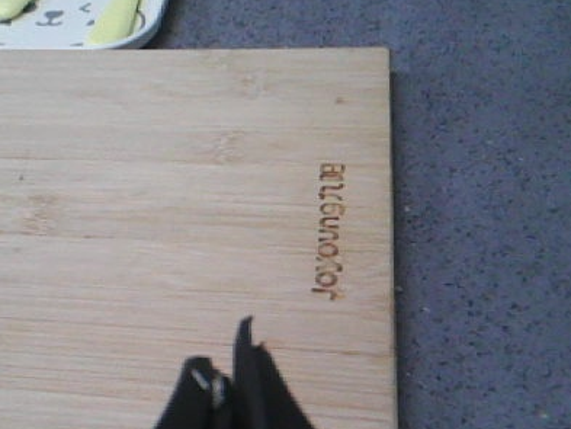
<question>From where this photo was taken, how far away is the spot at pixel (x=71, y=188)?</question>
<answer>Somewhere near 29.8 centimetres.</answer>
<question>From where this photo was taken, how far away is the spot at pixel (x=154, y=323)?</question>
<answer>Somewhere near 25.0 centimetres.</answer>
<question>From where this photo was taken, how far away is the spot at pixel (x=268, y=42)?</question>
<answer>Somewhere near 39.6 centimetres.</answer>
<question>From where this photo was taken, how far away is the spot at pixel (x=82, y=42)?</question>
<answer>Somewhere near 39.9 centimetres.</answer>
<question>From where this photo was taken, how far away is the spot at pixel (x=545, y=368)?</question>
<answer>Somewhere near 25.5 centimetres.</answer>
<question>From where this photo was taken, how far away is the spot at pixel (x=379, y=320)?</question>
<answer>Somewhere near 24.9 centimetres.</answer>
